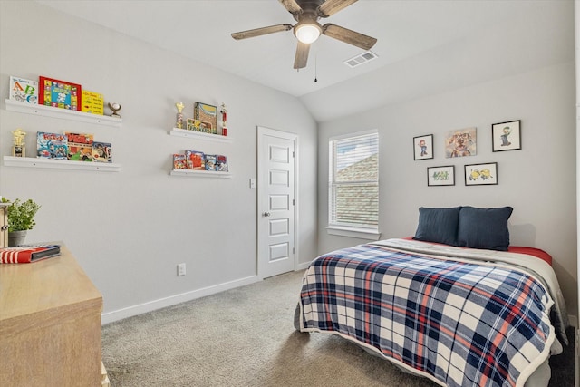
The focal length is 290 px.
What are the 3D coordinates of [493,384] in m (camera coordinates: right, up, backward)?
(0.95, -0.90, -1.36)

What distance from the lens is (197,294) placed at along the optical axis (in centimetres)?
317

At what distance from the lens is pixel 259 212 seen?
3770 mm

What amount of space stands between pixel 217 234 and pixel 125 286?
3.39ft

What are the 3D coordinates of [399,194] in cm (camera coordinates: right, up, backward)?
(140, -1, -371)

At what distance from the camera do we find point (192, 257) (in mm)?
3152

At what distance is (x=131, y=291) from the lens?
272 centimetres

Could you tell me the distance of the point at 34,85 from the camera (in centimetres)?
225

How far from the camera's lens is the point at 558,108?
103 inches

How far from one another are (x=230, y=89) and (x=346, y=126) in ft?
5.80

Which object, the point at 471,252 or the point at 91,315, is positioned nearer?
the point at 91,315

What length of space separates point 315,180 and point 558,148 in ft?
9.43

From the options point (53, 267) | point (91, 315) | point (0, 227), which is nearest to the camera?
point (91, 315)

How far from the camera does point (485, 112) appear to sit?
3037 millimetres

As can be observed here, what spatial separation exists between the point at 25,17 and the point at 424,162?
157 inches

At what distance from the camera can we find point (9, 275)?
0.90 meters

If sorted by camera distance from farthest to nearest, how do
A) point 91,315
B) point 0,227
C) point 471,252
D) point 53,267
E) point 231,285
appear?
point 231,285
point 471,252
point 0,227
point 53,267
point 91,315

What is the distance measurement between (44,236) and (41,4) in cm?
182

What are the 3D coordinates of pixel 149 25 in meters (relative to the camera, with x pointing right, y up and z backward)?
(-1.24, 1.48, -2.55)

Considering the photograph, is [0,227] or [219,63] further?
[219,63]

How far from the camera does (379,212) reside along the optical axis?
389 cm

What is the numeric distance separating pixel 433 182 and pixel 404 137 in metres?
0.69

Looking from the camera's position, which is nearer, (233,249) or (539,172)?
(539,172)
